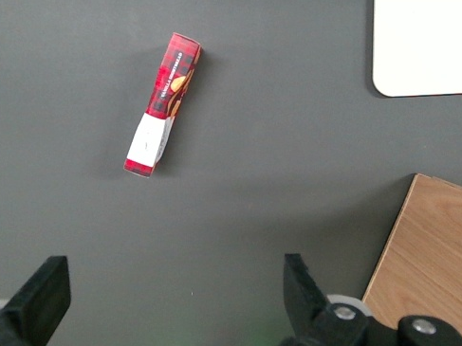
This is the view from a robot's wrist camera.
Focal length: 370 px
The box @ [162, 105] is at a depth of 52.3 cm.
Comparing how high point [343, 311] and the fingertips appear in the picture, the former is lower.
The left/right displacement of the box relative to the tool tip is 4.0 cm left.
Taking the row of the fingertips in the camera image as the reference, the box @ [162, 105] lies above it.
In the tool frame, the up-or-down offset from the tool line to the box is 4.0 cm up.
